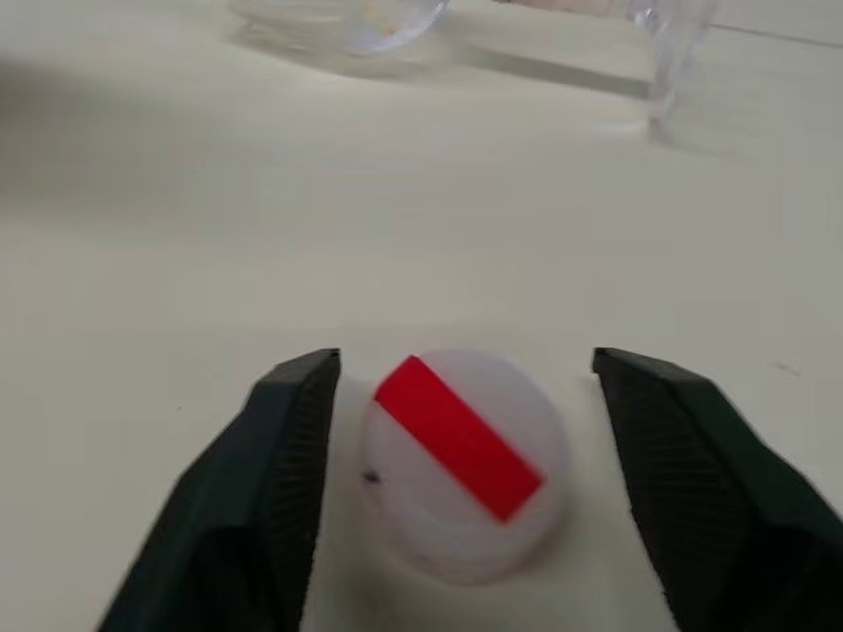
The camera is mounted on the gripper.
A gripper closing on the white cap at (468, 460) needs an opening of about 35 millimeters.
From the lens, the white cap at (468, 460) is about 85 millimeters away.
